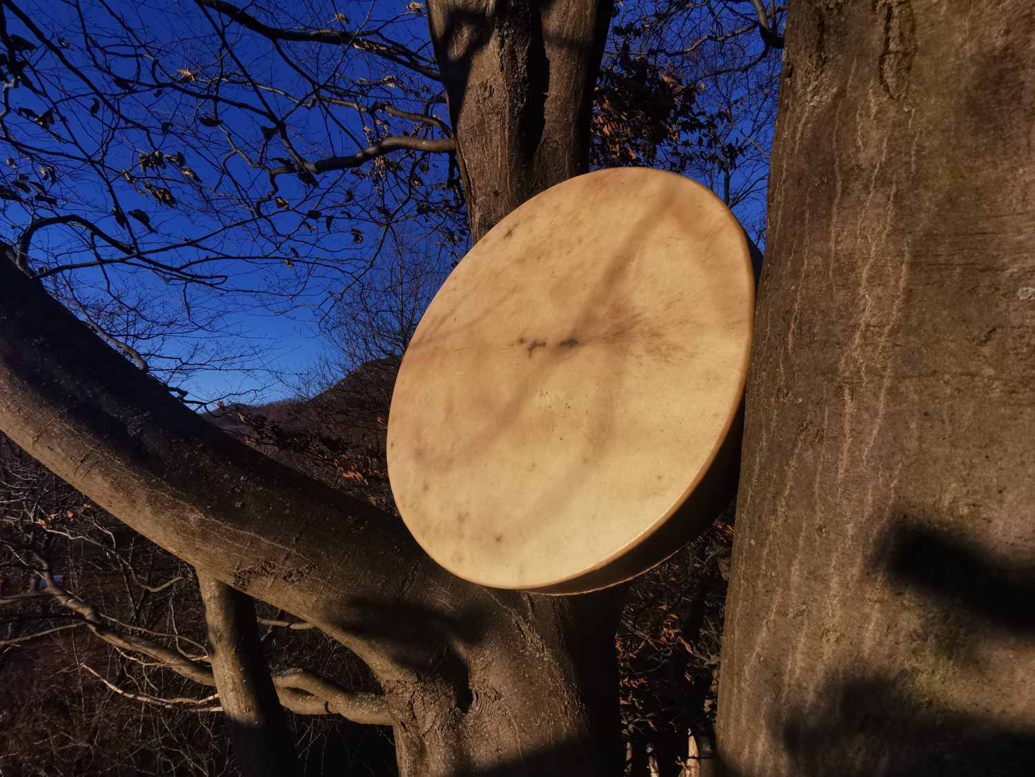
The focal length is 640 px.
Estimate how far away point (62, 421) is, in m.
0.59
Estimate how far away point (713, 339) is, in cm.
51.1
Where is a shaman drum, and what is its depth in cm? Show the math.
Location: (577, 385)
Opposite edges: (472, 578), (689, 180)
Apparent span = √((689 - 472)² + (578 - 180)²) = 453 px
Physical span ≈ 40.0 cm
Distance = focal length · physical span / apparent span = 640 · 40.0 / 453 = 56.5 cm
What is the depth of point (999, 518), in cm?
35.0
